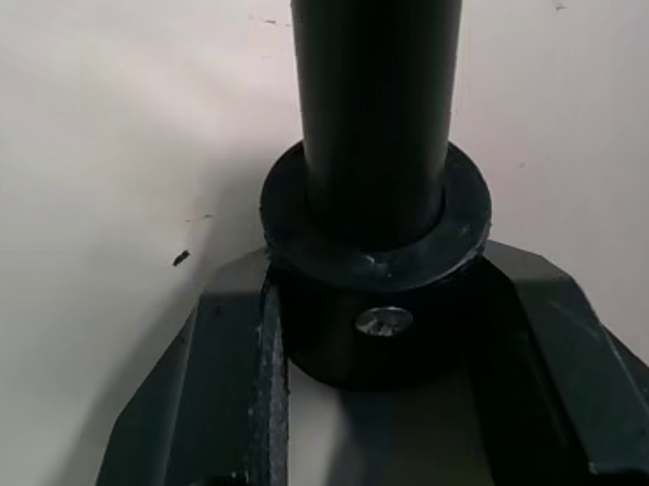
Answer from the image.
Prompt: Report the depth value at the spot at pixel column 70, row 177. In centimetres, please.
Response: 12.1 centimetres

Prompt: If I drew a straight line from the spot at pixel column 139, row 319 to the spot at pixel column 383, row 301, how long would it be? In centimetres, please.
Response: 4.4 centimetres

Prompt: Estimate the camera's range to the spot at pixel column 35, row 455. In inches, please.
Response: 3.6 inches

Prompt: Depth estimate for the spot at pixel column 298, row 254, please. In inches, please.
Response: 3.1 inches

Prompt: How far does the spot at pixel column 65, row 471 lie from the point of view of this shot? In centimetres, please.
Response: 9.1 centimetres

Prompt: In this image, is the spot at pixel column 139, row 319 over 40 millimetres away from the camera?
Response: Yes

